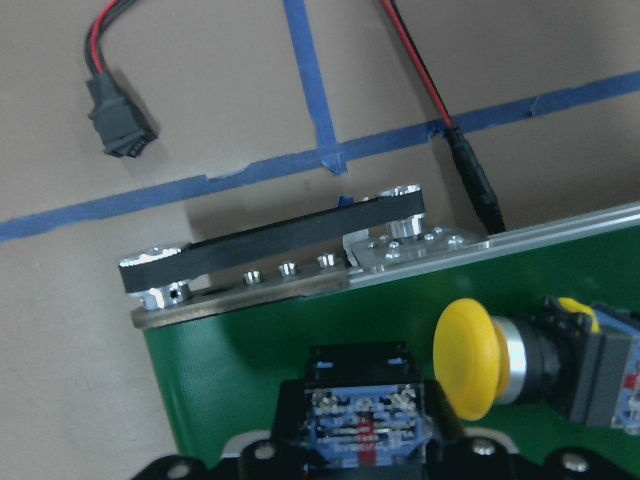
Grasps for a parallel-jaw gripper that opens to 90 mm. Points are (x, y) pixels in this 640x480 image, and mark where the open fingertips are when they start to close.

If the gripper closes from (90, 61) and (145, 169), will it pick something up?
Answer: No

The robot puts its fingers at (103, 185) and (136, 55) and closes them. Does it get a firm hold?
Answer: No

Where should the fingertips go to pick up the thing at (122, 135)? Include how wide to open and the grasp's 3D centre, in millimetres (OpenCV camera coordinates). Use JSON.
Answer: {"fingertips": [[73, 126], [147, 80]], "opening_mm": 42, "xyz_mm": [-101, -66, 220]}

